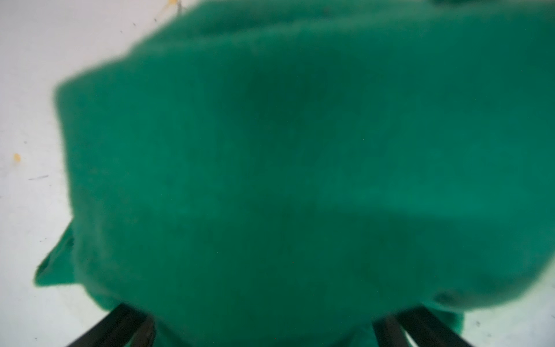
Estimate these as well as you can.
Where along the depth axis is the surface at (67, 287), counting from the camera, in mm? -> about 128 millimetres
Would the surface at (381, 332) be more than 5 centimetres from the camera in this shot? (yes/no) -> yes
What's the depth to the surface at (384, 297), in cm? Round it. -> about 8 centimetres
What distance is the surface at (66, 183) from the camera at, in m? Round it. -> about 0.11 metres
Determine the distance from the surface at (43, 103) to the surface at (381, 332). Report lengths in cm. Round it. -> about 20 centimetres
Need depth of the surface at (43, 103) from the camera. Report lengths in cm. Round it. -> about 11 centimetres
